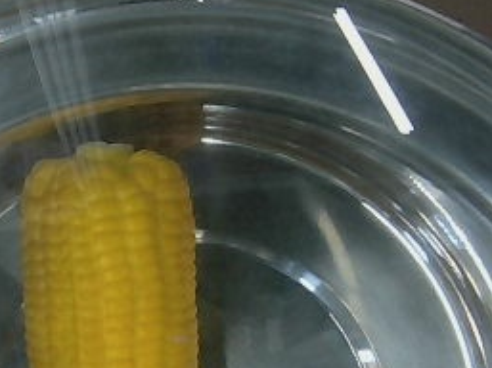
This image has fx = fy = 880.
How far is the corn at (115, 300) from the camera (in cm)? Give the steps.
Actual size ≈ 4.9 cm
Edge pixels: (23, 304), (197, 297)
Size in the image = sqrt((197 - 23)^2 + (304 - 297)^2) = 174 px
Distance = focal length * actual size / size in the image = 880 * 4.9 / 174 = 24.8 cm
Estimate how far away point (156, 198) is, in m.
0.235
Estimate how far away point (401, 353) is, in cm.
26.5
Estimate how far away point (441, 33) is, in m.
0.180
